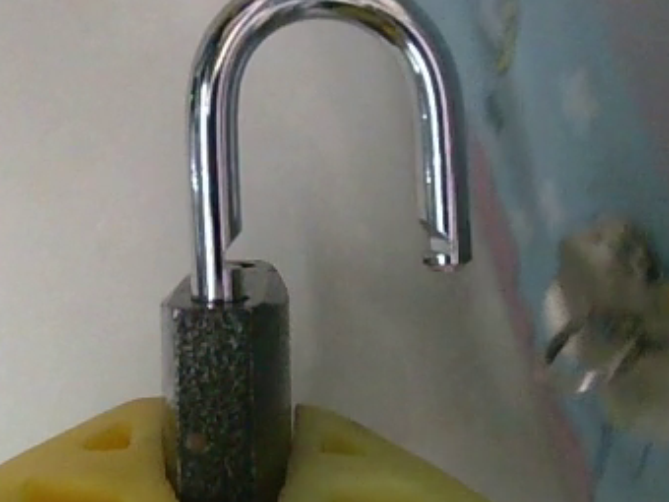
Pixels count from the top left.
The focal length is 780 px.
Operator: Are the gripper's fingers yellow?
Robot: Yes, the gripper's fingers are yellow.
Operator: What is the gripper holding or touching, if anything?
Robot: A padlock
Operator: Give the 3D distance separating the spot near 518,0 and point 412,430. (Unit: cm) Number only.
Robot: 7.0
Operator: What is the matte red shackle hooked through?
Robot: Nothing; the shackle is shiny silver, not matte red
